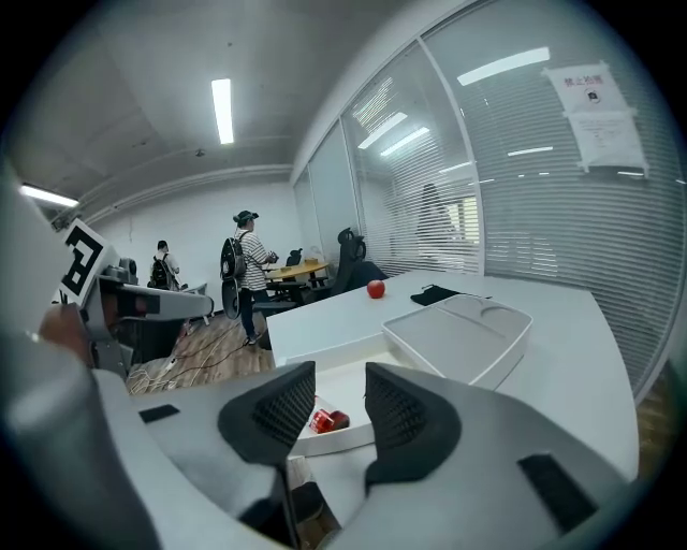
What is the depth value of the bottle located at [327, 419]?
16.4 cm.
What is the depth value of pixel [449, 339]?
23.1 cm.
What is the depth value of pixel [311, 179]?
214.1 cm.
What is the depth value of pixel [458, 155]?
62.7 cm.
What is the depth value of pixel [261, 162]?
253.3 cm.
